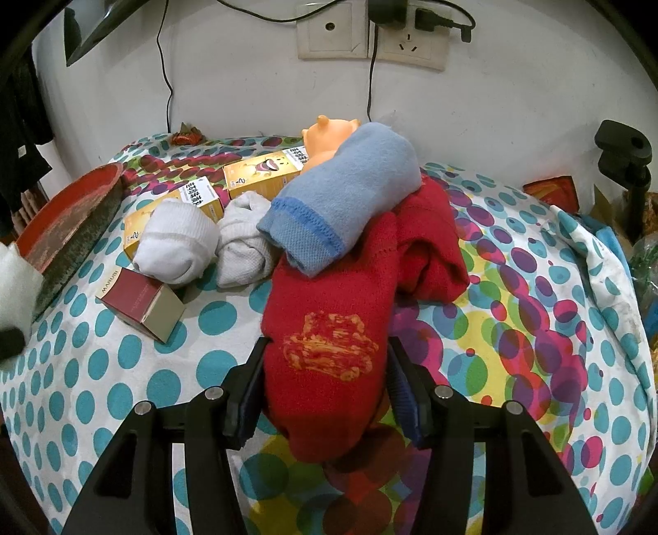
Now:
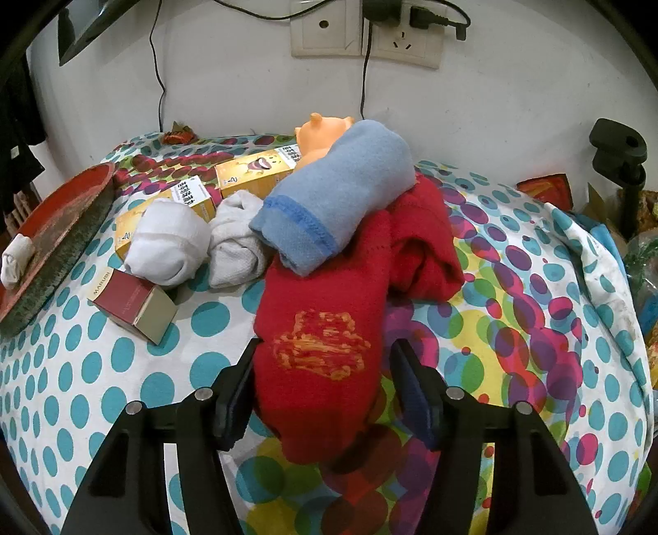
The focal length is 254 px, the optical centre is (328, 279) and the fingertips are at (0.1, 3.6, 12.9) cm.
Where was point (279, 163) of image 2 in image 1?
[286, 165]
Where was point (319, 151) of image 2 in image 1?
[326, 154]
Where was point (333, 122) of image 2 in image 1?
[340, 124]
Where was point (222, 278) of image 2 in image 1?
[230, 278]
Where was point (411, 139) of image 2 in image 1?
[417, 141]
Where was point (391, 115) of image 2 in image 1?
[398, 116]
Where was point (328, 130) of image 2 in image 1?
[335, 133]
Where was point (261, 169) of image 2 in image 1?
[269, 170]
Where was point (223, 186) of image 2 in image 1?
[231, 187]
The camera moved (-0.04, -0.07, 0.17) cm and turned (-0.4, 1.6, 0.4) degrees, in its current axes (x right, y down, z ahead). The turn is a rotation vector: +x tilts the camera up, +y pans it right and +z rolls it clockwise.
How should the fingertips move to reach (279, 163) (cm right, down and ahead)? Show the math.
Same point in image 1: (286, 165)
Lens distortion: small
Corrected for the turn = (286, 165) rotated by (0.4, -1.6, -0.4) degrees = (278, 163)
Parallax in x = 278 - 279 = -1 px, too small to triangulate
Estimated depth ~ 19.4 cm
Right of the camera ~ -4.1 cm
Down from the camera ~ -9.7 cm
From the fingertips = (right, down, depth) - fingertips = (-4.1, -9.7, 19.4) - (0.1, 3.6, 12.9) = (-4.2, -13.3, 6.5) cm
Between the fingers? no
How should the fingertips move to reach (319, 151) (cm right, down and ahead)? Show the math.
Same point in image 1: (326, 154)
Lens distortion: small
Corrected for the turn = (326, 154) rotated by (0.4, -1.6, -0.4) degrees = (318, 152)
Parallax in x = 318 - 319 = -1 px, too small to triangulate
Estimated depth ~ 16.9 cm
Right of the camera ~ -0.6 cm
Down from the camera ~ -9.4 cm
From the fingertips = (right, down, depth) - fingertips = (-0.6, -9.4, 16.9) - (0.1, 3.6, 12.9) = (-0.7, -13.0, 4.0) cm
Between the fingers? no
